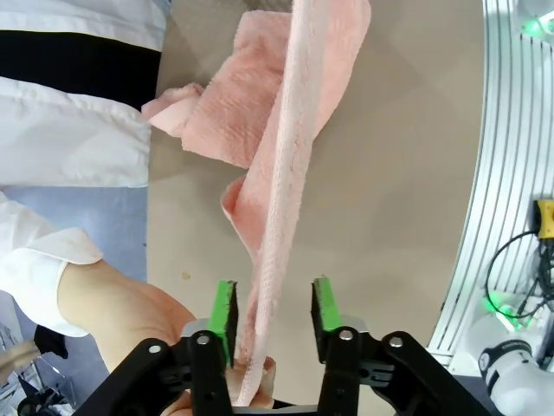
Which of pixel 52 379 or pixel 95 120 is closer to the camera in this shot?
pixel 95 120

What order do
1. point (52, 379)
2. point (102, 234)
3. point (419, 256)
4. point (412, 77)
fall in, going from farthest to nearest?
point (52, 379) → point (102, 234) → point (419, 256) → point (412, 77)

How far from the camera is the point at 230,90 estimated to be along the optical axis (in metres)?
0.51

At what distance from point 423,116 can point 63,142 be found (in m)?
0.57

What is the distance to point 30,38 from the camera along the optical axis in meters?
0.28

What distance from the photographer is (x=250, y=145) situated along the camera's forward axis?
20.28 inches

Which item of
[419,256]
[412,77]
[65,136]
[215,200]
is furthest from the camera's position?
[215,200]

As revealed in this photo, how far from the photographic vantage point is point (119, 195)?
1707 millimetres

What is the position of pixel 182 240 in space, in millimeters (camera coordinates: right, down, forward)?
(-186, 54, 604)

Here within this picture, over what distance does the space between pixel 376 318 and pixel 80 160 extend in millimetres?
586

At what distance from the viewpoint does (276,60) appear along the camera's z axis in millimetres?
491

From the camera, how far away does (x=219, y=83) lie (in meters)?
0.50

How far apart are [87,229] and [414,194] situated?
2.01 m

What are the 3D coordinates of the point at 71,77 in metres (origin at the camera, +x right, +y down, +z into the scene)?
(-0.311, -0.206, 0.375)

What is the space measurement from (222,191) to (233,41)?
27.5 centimetres

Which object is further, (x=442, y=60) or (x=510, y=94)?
(x=510, y=94)

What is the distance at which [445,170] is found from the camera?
45.4 cm

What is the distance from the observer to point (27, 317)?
92.56 inches

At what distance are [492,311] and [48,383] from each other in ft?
13.30

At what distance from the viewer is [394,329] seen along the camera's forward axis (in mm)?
525

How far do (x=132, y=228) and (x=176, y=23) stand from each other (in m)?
1.43

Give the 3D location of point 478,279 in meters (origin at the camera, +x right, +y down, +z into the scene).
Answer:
(0.454, 0.149, 0.594)

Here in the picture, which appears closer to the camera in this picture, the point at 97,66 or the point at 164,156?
the point at 97,66
